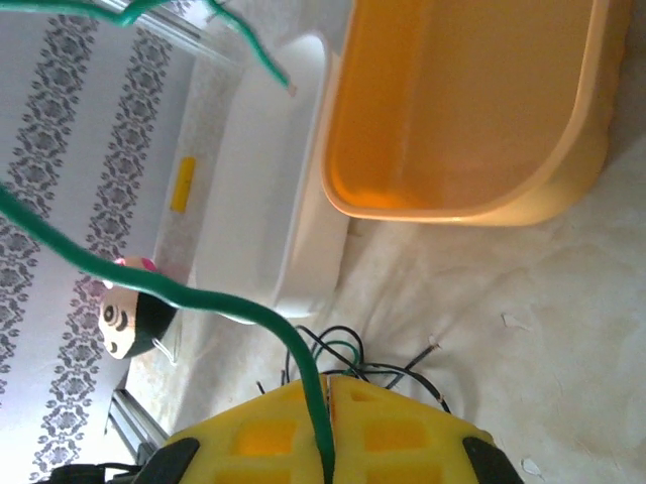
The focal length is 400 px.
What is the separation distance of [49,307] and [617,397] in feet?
2.595

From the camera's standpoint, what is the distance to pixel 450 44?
0.936 ft

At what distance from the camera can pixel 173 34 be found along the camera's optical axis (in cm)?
80.2

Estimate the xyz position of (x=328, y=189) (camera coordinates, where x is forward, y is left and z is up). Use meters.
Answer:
(0.259, -0.003, 0.037)

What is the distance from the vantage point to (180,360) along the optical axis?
21.43 inches

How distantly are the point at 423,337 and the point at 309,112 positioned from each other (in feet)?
0.861

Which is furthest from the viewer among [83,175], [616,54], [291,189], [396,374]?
[83,175]

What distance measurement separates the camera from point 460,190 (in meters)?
0.256

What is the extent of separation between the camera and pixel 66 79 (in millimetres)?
696

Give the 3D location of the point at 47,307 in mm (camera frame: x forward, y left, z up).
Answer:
(681, 477, -105)

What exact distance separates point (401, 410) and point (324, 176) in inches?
8.14

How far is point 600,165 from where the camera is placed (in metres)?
0.193

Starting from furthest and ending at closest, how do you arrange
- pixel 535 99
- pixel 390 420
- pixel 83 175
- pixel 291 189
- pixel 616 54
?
pixel 83 175
pixel 291 189
pixel 535 99
pixel 616 54
pixel 390 420

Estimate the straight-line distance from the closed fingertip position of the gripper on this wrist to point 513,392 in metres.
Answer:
0.160

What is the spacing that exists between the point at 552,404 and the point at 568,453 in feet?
0.070

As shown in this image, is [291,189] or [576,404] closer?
[576,404]

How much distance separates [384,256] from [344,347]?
78 millimetres

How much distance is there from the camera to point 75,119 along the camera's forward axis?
27.76 inches

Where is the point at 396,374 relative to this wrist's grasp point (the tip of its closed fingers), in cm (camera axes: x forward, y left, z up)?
(17.6, -4.9, -5.2)

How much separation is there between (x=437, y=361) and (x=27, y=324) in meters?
0.707

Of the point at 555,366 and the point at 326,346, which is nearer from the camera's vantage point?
the point at 555,366

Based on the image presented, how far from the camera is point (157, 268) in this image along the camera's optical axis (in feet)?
2.272

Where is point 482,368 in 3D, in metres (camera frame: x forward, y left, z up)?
(0.225, -0.091, -0.070)

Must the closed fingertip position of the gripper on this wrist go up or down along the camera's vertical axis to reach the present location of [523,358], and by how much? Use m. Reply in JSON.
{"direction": "down", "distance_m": 0.024}

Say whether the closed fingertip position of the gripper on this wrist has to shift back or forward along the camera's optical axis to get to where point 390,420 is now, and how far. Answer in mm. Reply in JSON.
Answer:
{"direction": "back", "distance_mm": 22}

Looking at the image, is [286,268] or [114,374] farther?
[114,374]

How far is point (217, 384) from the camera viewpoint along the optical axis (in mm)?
453
